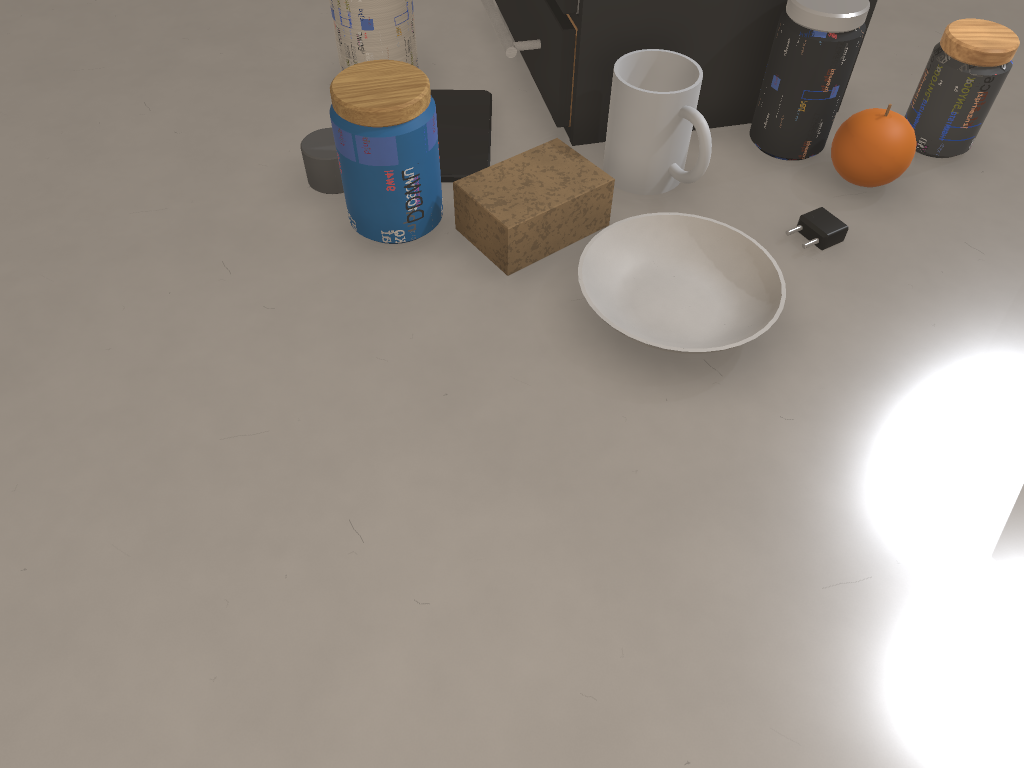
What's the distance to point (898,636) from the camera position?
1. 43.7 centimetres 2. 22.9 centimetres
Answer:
1.
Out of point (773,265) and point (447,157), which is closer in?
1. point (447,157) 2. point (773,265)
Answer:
2.
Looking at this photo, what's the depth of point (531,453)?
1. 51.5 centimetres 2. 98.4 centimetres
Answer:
1.
